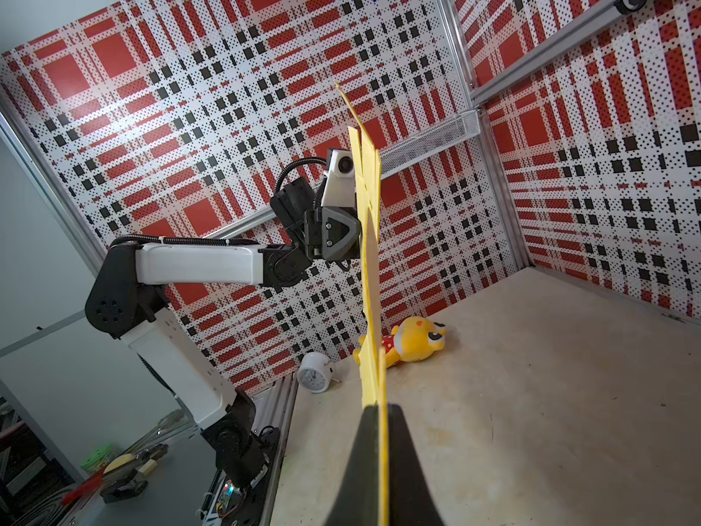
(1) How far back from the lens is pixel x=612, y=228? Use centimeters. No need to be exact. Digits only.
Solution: 53
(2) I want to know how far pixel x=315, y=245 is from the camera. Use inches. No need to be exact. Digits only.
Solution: 16
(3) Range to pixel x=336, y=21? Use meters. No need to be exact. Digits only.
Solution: 0.71
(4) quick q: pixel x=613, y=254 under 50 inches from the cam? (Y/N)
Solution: Y
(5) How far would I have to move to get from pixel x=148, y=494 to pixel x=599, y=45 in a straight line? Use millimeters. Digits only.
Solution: 1157
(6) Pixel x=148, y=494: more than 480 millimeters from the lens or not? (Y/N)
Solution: Y
